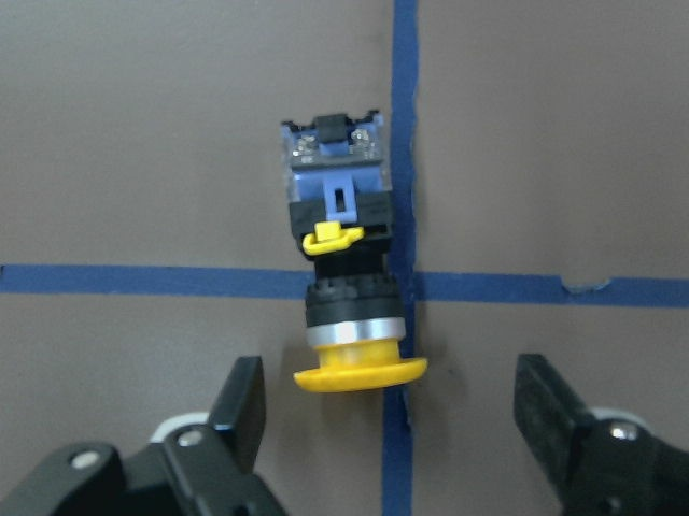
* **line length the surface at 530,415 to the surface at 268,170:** 4.5in
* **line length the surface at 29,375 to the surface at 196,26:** 5.4in
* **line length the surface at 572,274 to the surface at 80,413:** 6.7in
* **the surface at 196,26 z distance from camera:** 7.4in
